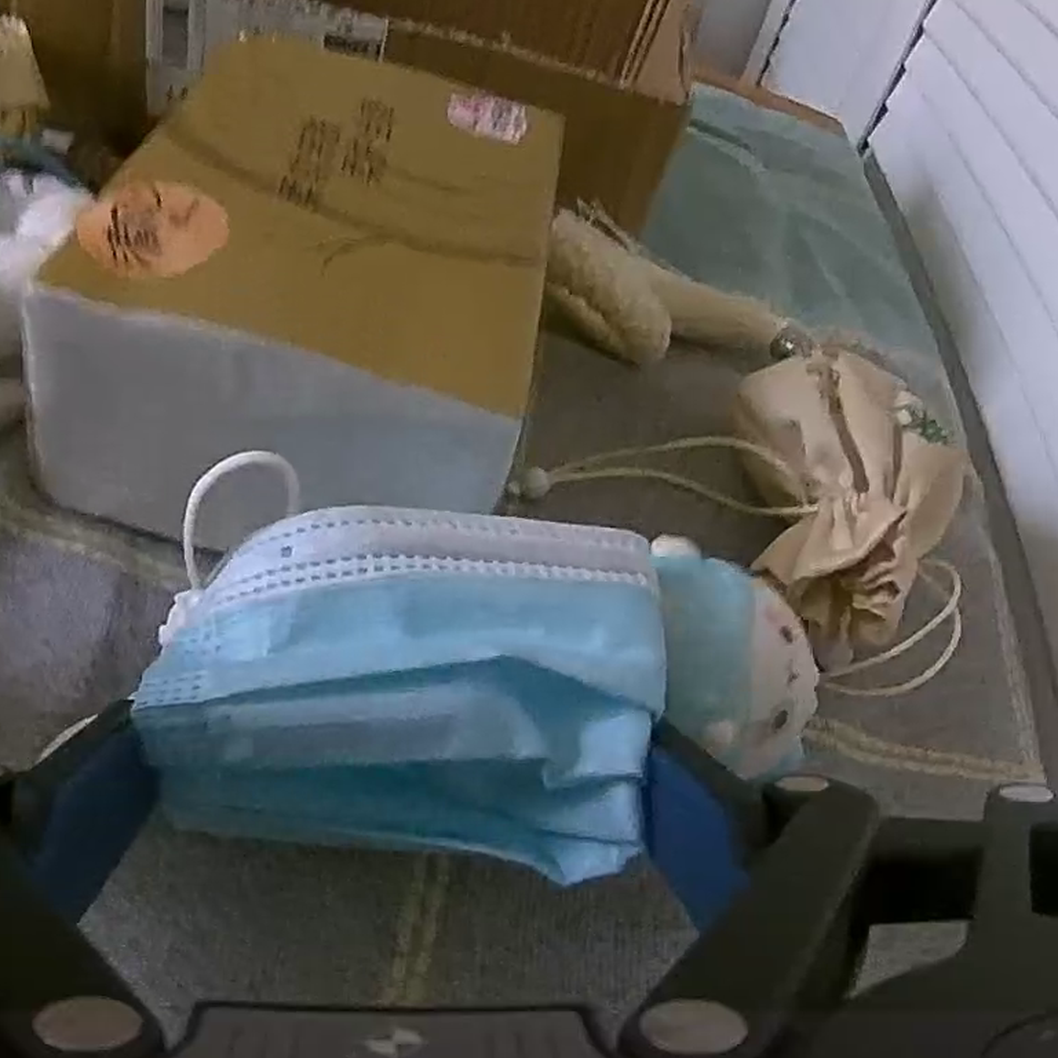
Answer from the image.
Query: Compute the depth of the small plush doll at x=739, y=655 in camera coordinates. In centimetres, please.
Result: 17.4 cm
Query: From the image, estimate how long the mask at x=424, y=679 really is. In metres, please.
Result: 0.068 m
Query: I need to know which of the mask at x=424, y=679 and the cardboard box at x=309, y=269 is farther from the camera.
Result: the cardboard box
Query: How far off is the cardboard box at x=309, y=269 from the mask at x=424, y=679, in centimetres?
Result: 9.5 cm
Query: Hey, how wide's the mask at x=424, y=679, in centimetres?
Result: 4.8 cm
